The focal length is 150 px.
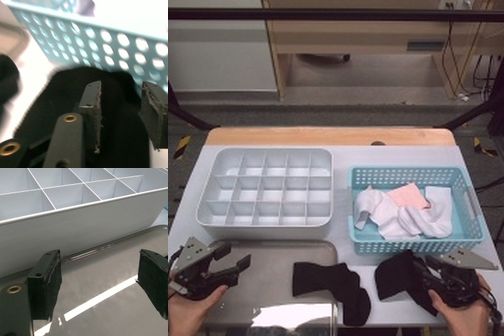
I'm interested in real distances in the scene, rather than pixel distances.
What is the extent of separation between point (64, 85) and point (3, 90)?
0.320ft

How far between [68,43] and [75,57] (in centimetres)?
2.0

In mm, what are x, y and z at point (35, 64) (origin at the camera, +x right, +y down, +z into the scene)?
(-64, -26, 219)

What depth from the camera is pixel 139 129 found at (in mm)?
101

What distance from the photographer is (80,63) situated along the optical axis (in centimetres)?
18.0

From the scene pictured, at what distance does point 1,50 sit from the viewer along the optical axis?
24.9 centimetres

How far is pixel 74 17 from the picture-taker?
0.121 m

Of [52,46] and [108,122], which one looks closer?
[108,122]

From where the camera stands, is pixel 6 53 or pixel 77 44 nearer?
pixel 77 44

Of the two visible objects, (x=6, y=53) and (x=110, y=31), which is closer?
(x=110, y=31)

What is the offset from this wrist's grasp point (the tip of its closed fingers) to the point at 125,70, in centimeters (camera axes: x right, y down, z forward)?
(1.3, -2.0, 3.2)

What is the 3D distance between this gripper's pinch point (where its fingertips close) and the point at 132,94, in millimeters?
34

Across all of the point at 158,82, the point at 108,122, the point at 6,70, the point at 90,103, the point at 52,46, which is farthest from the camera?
the point at 6,70

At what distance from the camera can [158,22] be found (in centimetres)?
19.7

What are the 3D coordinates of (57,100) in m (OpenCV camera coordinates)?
(-0.019, 0.012, 0.117)

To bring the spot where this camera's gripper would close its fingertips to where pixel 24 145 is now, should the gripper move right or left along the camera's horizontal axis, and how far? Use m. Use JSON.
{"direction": "left", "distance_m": 0.049}

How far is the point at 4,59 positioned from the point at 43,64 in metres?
0.047

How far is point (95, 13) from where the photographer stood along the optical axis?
216 mm

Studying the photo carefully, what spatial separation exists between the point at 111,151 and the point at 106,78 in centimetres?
5.7

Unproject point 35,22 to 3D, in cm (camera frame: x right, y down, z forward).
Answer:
(-4.7, -6.1, 16.0)

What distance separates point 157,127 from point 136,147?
0.028 m

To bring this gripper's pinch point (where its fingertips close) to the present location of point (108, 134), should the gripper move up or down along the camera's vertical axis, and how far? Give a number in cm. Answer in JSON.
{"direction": "down", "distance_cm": 2.6}

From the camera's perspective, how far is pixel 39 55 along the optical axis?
0.752 feet

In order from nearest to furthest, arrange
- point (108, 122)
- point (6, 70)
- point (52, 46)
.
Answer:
point (108, 122)
point (52, 46)
point (6, 70)

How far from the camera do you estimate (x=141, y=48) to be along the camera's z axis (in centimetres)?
11.0

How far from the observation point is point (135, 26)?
19.9 cm

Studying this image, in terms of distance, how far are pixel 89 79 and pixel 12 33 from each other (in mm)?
206
